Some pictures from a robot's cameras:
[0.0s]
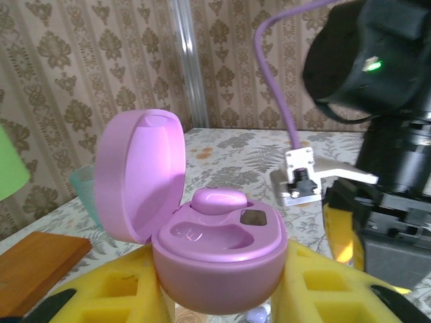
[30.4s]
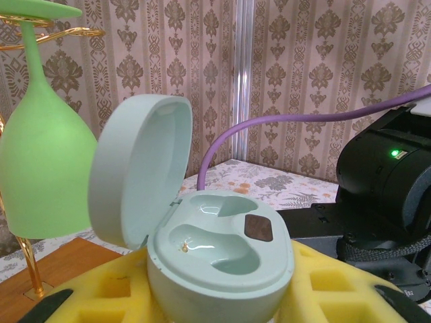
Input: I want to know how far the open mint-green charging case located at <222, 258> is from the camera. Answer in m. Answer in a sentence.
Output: The z-distance from the camera to the open mint-green charging case located at <222, 258> is 0.070 meters.
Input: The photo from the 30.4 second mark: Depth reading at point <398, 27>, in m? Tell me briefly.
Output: Point <398, 27> is at a depth of 0.624 meters.
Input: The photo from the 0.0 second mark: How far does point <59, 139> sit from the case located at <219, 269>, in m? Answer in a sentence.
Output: The distance of the case located at <219, 269> from point <59, 139> is about 0.588 meters.
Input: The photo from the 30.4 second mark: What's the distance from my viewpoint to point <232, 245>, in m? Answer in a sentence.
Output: Seen from the camera, point <232, 245> lies at a depth of 0.072 meters.
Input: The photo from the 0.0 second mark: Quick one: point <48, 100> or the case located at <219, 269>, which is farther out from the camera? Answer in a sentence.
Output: Of the case located at <219, 269> and point <48, 100>, the one farther from the camera is point <48, 100>.
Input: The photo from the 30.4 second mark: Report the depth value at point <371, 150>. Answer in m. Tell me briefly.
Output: From the lens, point <371, 150> is about 0.180 meters away.
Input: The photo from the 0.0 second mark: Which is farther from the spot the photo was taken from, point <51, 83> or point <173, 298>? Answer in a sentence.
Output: Comparing point <173, 298> and point <51, 83>, the more distant object is point <51, 83>.
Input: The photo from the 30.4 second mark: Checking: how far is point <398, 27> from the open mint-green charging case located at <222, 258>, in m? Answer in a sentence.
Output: The estimated distance from the open mint-green charging case located at <222, 258> to point <398, 27> is 0.785 meters.
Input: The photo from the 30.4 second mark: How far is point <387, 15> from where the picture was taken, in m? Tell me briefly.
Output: Point <387, 15> lies at roughly 0.632 meters from the camera.
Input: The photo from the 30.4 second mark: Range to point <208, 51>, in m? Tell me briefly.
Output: The image puts point <208, 51> at a depth of 0.760 meters.
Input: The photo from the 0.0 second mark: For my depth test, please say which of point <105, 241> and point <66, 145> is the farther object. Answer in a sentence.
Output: Between point <66, 145> and point <105, 241>, the one that lies farther from the camera is point <66, 145>.
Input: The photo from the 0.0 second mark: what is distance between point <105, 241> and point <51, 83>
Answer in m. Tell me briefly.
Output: The 3D distance between point <105, 241> and point <51, 83> comes to 0.342 meters.
